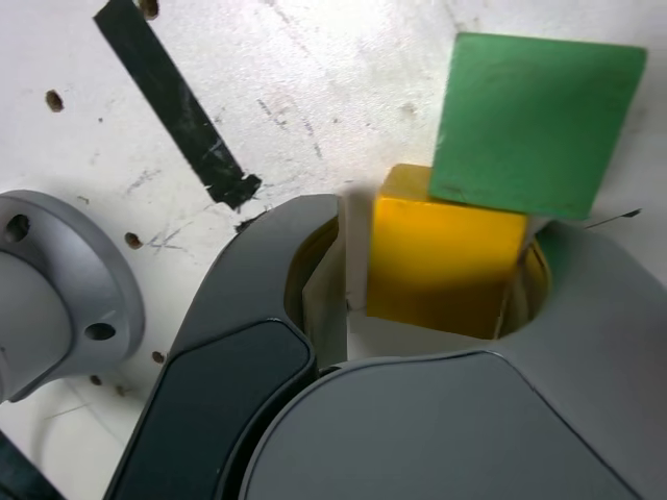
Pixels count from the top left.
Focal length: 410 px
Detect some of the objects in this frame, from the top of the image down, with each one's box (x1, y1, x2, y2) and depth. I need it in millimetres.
- black tape strip: [94, 0, 262, 208]; 148 mm
- green cube: [429, 33, 646, 219]; 90 mm
- yellow cube: [367, 165, 527, 339]; 107 mm

